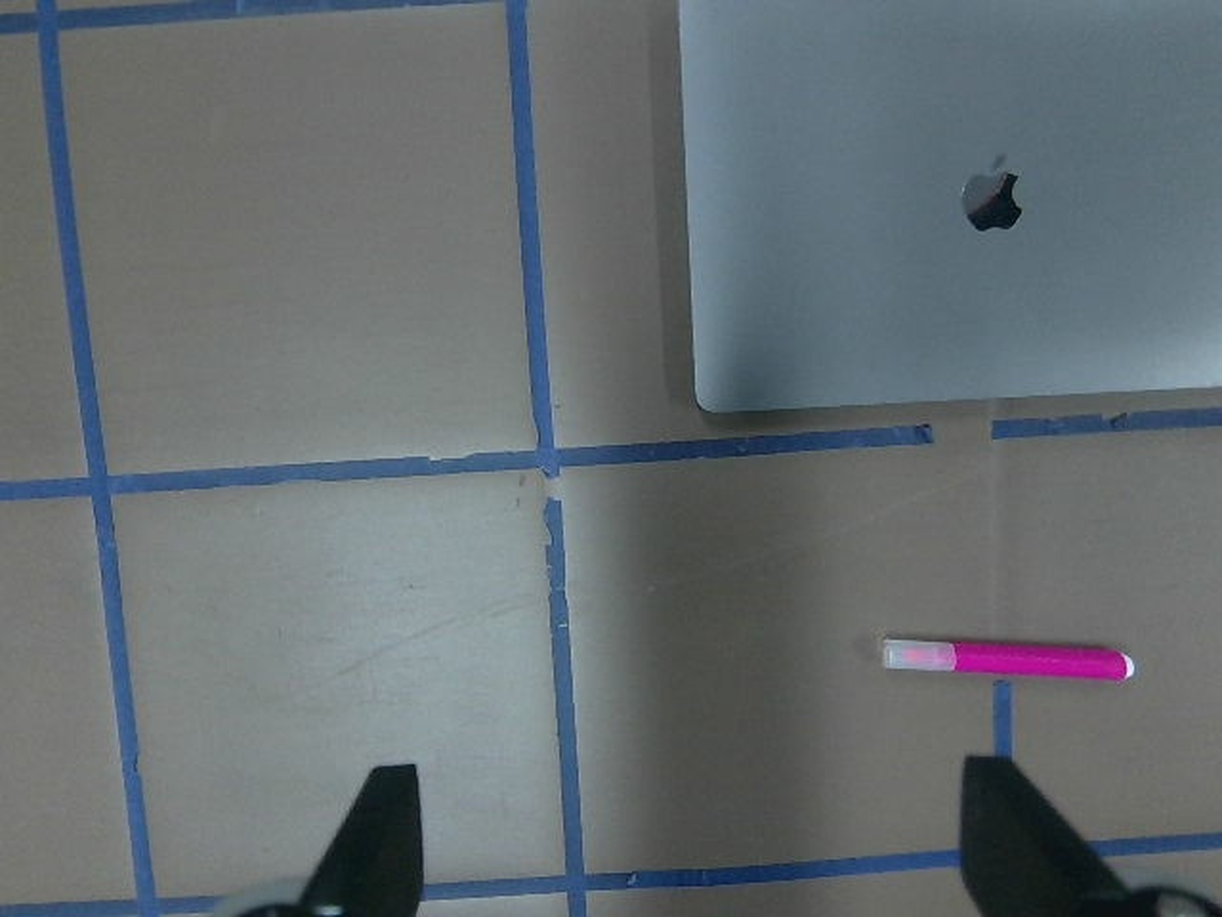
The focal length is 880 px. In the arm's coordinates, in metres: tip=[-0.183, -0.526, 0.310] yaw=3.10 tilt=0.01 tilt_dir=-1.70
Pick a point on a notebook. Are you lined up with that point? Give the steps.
Notebook: at (919, 251)
Where the gripper would land: (639, 513)
Error right in the image ≈ 0.143 m
Error up in the image ≈ 0.136 m
Image right, in the arm's axes = (cos(yaw), sin(yaw)) = (cos(3.10), sin(3.10)) = (-0.999, 0.042)
Image up, in the arm's axes = (-sin(yaw), cos(yaw)) = (-0.042, -0.999)
Move = error right × image right + error up × image up = 0.143 × (-0.999, 0.042) + 0.136 × (-0.042, -0.999) = (-0.149, -0.130) m
Target = tip + move = (-0.183, -0.526) + (-0.149, -0.130) = (-0.332, -0.656) m
Length of the move = √((-0.149)² + (-0.130)²) = 0.198 m
Lined up (within 0.02 m)? 0.198 ≥ 0.02, so no
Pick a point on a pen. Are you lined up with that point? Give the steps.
Pen: at (1005, 661)
Where the gripper would land: (639, 513)
Error right in the image ≈ 0.196 m
Error up in the image ≈ -0.081 m
Image right, in the arm's axes = (cos(yaw), sin(yaw)) = (cos(3.10), sin(3.10)) = (-0.999, 0.042)
Image up, in the arm's axes = (-sin(yaw), cos(yaw)) = (-0.042, -0.999)
Move = error right × image right + error up × image up = 0.196 × (-0.999, 0.042) + (-0.081) × (-0.042, -0.999) = (-0.192, 0.089) m
Target = tip + move = (-0.183, -0.526) + (-0.192, 0.089) = (-0.375, -0.437) m
Length of the move = √((-0.192)² + 0.089²) = 0.212 m
Lined up (within 0.02 m)? 0.212 ≥ 0.02, so no
